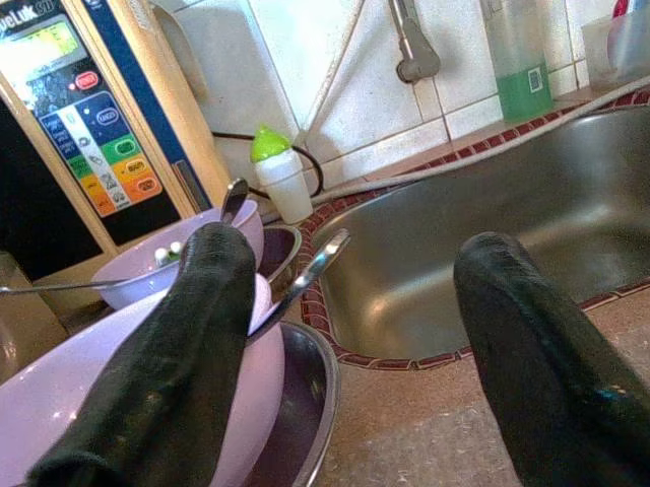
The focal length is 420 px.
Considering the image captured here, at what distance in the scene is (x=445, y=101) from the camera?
554 mm

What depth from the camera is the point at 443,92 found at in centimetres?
55.0

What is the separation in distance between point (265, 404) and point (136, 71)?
1.075 feet

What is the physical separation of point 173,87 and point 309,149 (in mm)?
213

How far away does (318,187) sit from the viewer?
543 millimetres

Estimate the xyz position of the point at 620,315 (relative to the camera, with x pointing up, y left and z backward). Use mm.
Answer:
(-31, -126, -175)

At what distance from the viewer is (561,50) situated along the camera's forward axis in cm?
54.7

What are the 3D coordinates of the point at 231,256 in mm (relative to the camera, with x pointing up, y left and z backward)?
(-3, 21, -92)

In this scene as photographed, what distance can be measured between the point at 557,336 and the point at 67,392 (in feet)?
0.729

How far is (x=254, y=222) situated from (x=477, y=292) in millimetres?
246

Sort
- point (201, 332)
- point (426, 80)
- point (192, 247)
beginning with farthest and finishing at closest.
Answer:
point (426, 80) > point (192, 247) > point (201, 332)

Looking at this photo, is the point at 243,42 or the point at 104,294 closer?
the point at 104,294

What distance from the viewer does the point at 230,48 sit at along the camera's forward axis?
20.00 inches

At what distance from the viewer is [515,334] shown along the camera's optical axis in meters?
0.075

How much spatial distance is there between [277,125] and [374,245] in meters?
0.205

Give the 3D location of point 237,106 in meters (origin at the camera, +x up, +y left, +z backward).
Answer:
(0.179, 0.116, -0.529)

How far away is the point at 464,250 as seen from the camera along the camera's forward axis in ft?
0.330

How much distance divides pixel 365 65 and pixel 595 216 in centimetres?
34.6

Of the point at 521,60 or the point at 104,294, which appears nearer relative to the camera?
the point at 104,294

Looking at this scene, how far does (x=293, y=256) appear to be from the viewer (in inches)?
11.83

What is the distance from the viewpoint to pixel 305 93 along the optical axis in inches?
20.96

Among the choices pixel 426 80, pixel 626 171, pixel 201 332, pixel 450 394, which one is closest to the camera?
pixel 201 332

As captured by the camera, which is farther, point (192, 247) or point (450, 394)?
point (450, 394)
